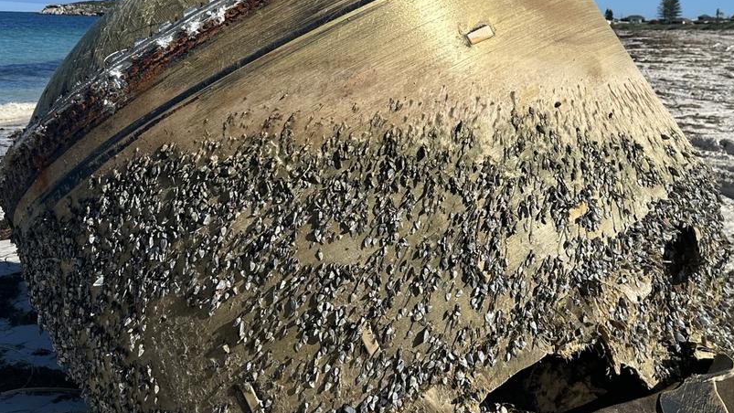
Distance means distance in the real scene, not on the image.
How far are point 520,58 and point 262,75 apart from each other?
0.88 m

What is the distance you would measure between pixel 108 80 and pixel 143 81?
116mm

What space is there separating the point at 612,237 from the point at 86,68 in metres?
1.93

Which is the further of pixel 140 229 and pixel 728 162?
pixel 728 162

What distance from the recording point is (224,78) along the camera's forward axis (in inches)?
99.8

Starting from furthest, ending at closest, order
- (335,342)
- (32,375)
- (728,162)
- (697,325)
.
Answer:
1. (728,162)
2. (32,375)
3. (697,325)
4. (335,342)

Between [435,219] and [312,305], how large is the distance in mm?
464

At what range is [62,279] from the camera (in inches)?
108

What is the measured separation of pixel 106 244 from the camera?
2589 mm

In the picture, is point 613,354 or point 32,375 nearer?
point 613,354

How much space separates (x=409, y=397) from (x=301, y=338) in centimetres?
37

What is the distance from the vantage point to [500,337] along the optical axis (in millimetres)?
2430

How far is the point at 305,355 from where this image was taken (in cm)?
235

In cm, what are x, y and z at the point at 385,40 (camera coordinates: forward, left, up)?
(254, -6, 54)

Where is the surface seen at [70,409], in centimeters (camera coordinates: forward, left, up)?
(395, 149, -102)

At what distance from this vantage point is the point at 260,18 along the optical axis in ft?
8.32

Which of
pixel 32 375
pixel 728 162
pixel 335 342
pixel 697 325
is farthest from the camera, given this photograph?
pixel 728 162

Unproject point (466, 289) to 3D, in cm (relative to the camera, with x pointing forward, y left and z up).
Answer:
(240, -31, -25)

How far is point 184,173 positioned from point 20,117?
18.3m

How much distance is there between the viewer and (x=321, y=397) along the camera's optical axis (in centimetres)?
233

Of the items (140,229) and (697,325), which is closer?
(140,229)

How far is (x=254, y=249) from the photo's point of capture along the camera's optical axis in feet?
7.93

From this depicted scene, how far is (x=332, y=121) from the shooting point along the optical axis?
249 centimetres
